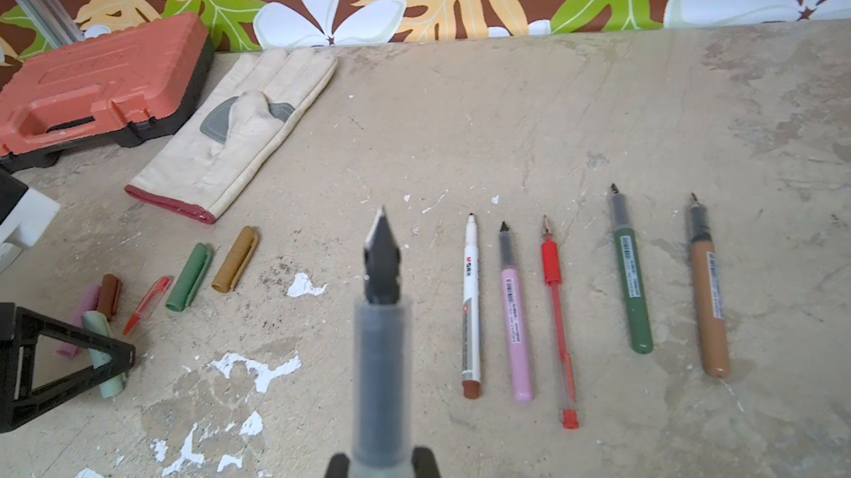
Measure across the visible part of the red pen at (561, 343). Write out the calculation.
Physical span ≈ 13.5 cm
Edges: (546, 217), (572, 429)
Span in pixels = √((572 − 546)² + (429 − 217)²) = 214 px
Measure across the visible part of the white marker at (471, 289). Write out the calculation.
Physical span ≈ 12.7 cm
Edges: (471, 213), (471, 398)
Span in pixels = 398 − 213 = 185 px
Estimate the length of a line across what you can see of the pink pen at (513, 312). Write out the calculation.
Physical span ≈ 12.0 cm
Edges: (504, 222), (523, 403)
Span in pixels = √((523 − 504)² + (403 − 222)²) = 182 px
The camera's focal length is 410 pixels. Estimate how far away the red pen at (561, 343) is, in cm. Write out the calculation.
Distance = focal length × physical span / span in pixels = 410 × 13.5 / 214 = 25.9 cm
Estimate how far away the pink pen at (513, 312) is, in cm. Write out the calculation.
Distance = focal length × physical span / span in pixels = 410 × 12.0 / 182 = 27.0 cm
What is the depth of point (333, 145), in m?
0.41
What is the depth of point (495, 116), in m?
0.38
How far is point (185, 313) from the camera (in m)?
0.33
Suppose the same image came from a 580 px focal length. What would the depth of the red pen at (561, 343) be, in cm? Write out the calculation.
Distance = focal length × physical span / span in pixels = 580 × 13.5 / 214 = 36.6 cm
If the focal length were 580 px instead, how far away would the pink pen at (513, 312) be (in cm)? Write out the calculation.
Distance = focal length × physical span / span in pixels = 580 × 12.0 / 182 = 38.2 cm
